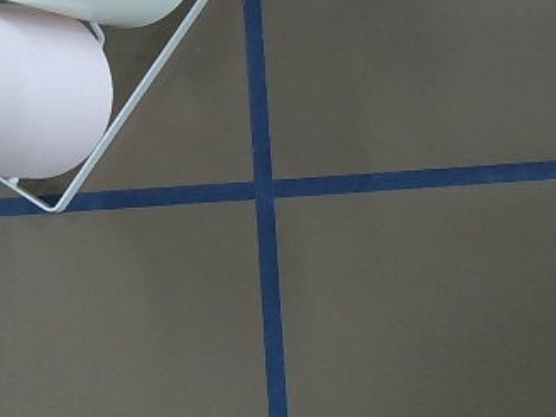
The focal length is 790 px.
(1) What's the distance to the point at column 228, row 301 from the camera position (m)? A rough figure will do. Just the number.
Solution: 0.42
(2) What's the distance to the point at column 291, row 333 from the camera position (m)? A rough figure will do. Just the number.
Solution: 0.42
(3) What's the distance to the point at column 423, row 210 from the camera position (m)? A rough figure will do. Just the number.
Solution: 0.42
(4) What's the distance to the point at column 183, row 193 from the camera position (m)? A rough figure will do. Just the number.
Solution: 0.42
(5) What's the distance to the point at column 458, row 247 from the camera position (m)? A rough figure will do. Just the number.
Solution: 0.42
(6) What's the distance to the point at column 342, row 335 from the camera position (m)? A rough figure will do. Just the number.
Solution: 0.42
